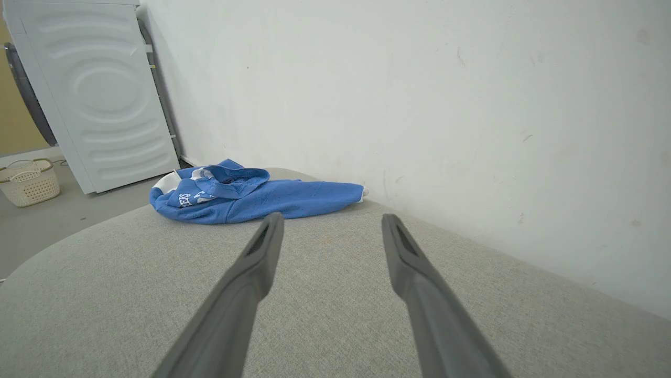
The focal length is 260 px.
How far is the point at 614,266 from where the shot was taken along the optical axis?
342 millimetres

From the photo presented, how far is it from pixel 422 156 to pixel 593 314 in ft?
1.068

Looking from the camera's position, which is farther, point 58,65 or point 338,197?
point 58,65

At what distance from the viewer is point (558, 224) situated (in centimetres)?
37.5

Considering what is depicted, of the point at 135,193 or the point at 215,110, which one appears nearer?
the point at 215,110

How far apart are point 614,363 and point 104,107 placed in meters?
1.652

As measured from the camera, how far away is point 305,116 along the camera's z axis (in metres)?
0.692

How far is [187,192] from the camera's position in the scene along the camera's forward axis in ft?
1.277

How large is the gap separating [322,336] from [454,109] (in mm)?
388

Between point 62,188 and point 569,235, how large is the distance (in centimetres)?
215.2

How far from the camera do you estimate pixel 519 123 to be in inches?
14.43

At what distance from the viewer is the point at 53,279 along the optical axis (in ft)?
0.963

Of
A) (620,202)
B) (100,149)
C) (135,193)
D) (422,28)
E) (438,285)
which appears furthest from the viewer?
(135,193)

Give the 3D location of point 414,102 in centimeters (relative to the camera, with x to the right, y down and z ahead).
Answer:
(14.6, -15.5, 46.8)

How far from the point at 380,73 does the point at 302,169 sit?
15.10 inches

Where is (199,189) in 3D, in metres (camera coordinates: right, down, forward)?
(-0.205, 0.001, 0.396)

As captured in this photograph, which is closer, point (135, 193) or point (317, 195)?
point (317, 195)

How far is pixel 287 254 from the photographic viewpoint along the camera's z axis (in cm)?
30.6

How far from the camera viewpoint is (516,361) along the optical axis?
19.5cm

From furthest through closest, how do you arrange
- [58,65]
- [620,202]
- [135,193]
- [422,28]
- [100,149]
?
[135,193] → [100,149] → [58,65] → [422,28] → [620,202]

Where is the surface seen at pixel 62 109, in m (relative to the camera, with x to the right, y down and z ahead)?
(-1.125, -0.325, 1.023)

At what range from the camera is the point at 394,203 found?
58.3cm

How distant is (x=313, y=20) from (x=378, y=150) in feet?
1.040
